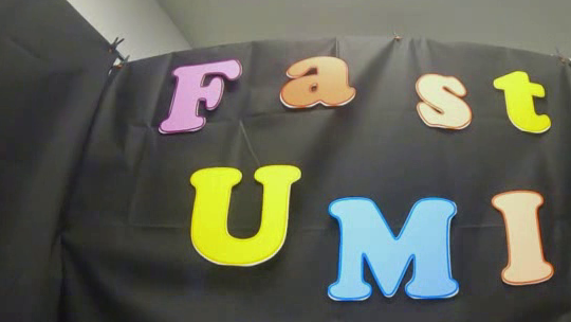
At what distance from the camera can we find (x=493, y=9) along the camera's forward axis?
1.89m

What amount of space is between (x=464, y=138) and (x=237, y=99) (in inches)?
29.06

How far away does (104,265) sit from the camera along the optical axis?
0.92 metres

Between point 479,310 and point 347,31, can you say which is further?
point 347,31

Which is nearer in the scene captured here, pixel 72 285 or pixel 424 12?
pixel 72 285

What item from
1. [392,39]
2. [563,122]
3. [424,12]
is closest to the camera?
[563,122]

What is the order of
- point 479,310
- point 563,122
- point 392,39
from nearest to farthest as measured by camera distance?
point 479,310, point 563,122, point 392,39

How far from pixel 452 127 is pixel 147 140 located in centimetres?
98.9

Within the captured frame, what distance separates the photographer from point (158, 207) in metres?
0.98

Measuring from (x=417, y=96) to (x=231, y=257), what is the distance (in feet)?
2.58

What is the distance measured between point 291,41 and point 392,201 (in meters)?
0.78

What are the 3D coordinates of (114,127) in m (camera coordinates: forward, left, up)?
(1.165, 0.641, 0.168)

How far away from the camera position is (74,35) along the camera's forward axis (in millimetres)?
1105

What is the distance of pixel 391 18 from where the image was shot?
2.32 m

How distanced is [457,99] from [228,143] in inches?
29.23

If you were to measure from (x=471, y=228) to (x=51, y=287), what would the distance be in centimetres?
133.7

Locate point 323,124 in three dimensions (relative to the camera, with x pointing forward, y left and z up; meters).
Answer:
(1.013, -0.110, 0.126)

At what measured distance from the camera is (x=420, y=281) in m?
0.76

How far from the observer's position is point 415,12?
219.7 centimetres

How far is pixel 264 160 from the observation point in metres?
0.99

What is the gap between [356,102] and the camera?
1033 mm

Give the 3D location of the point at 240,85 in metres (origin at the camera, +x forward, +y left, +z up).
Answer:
(1.151, 0.158, 0.302)

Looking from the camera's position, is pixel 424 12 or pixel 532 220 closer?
pixel 532 220
